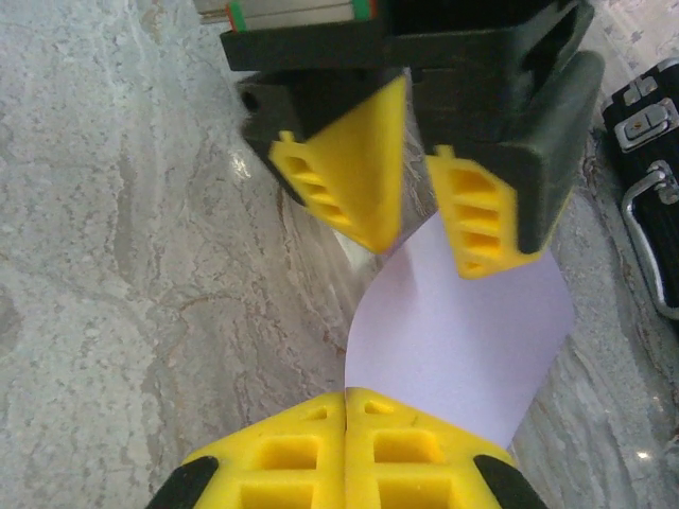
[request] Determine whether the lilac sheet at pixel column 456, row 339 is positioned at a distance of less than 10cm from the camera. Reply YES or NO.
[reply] NO
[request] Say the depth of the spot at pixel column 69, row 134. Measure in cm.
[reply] About 13.8cm from the camera.
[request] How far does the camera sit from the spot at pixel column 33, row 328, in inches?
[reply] Approximately 4.4in.
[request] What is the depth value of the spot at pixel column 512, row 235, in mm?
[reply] 99mm from the camera.
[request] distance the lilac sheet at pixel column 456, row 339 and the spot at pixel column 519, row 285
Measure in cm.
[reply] Straight line: 6.1cm.
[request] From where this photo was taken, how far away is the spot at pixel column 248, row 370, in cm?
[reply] Roughly 13.7cm.
